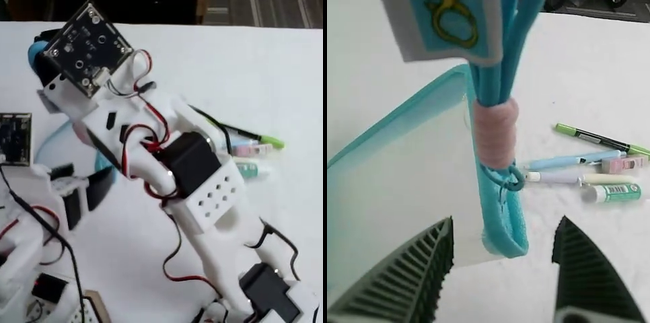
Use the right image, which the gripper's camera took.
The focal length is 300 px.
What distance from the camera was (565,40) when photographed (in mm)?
490

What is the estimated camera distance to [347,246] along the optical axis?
274 mm

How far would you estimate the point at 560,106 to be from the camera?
419 millimetres

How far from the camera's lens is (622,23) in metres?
0.544

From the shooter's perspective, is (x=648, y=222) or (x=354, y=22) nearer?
(x=648, y=222)

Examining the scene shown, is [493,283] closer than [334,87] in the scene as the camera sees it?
Yes

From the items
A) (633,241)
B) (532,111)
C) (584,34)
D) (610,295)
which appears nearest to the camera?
(610,295)

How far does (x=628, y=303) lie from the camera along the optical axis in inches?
3.44

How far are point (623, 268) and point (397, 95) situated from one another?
321mm

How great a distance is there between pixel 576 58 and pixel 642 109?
0.120 m

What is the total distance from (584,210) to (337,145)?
0.924 ft

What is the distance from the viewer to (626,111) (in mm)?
440

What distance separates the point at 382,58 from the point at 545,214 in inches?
11.32

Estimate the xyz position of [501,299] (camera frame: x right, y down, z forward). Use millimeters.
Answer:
(12, 128, 284)

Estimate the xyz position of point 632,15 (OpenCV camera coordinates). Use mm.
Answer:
(812, -826, 1777)

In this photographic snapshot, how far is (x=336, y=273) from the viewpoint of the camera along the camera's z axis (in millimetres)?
263

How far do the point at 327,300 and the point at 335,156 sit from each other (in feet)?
0.460

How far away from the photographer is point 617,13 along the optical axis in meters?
1.758

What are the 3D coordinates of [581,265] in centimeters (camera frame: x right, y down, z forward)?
(3.1, 3.5, 10.4)

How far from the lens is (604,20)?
1.763 feet

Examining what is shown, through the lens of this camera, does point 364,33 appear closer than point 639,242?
No

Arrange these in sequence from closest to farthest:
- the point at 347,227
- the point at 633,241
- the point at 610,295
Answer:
1. the point at 610,295
2. the point at 347,227
3. the point at 633,241

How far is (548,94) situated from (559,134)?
0.065m
